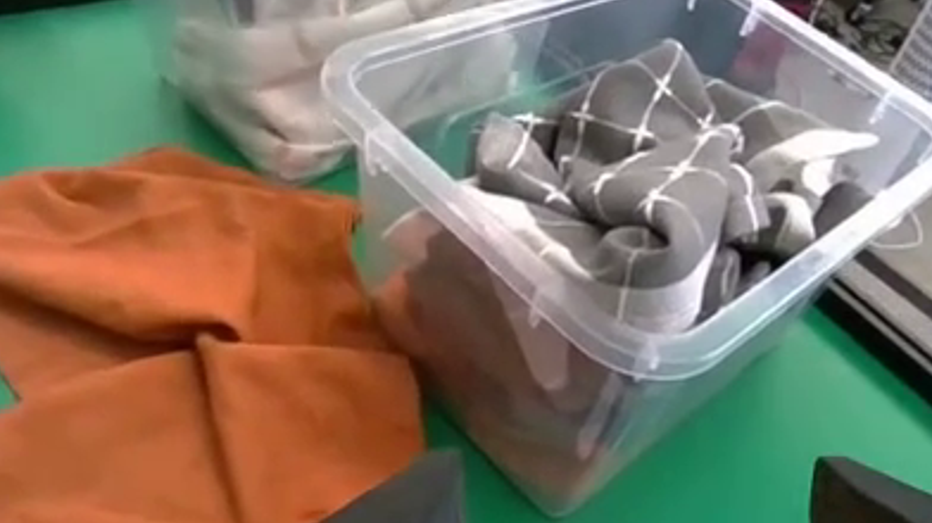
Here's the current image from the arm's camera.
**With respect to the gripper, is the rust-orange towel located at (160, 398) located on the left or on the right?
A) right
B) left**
B

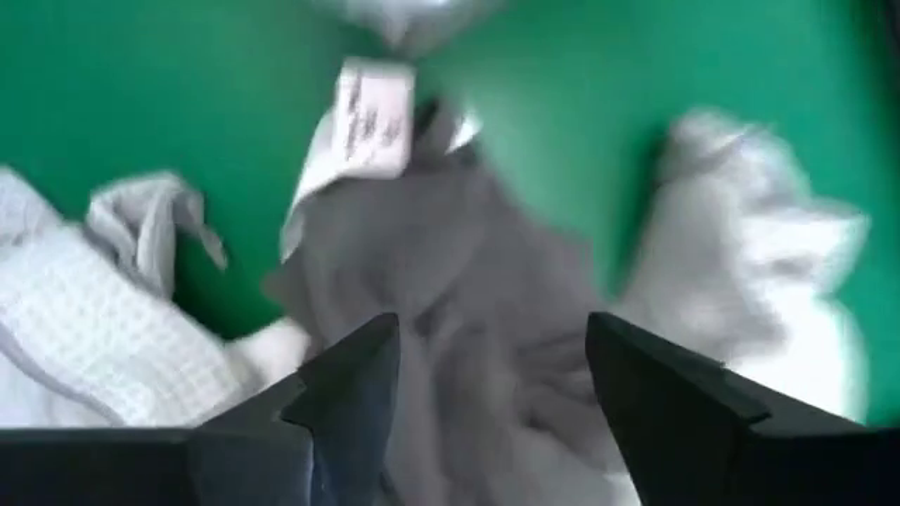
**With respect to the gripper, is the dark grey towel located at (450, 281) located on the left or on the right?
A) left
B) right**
A

